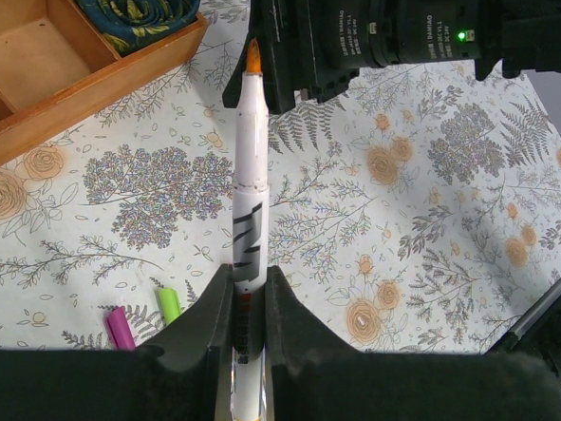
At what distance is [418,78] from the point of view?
533 mm

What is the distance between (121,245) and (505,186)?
0.489 m

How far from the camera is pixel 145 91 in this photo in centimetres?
35.3

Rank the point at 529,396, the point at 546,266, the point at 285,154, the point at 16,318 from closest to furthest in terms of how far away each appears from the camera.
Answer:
the point at 529,396 < the point at 16,318 < the point at 285,154 < the point at 546,266

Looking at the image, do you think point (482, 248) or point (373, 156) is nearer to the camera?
point (373, 156)

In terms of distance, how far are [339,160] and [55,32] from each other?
284 millimetres

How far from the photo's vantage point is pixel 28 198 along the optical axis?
28.6cm

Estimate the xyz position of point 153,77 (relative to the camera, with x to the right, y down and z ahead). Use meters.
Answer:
(-0.111, -0.116, 0.352)

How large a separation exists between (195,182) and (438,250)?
11.12 inches

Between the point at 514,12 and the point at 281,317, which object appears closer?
the point at 281,317

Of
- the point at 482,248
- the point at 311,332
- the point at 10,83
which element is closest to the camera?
the point at 311,332

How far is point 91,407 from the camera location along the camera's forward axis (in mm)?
30

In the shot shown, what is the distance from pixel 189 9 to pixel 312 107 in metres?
0.165

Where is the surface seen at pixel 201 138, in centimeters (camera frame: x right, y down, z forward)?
(-7.1, -6.5, 36.6)

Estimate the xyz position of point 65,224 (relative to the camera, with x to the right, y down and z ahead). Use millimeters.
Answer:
(-160, 11, 293)

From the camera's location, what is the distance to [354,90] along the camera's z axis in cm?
47.3

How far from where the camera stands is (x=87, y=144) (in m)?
0.317

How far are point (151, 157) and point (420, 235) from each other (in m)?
0.297

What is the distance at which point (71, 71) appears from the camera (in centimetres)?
32.2

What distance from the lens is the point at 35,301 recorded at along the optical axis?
10.66 inches

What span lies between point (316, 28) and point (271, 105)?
6.5cm

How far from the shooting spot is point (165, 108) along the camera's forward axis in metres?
0.358
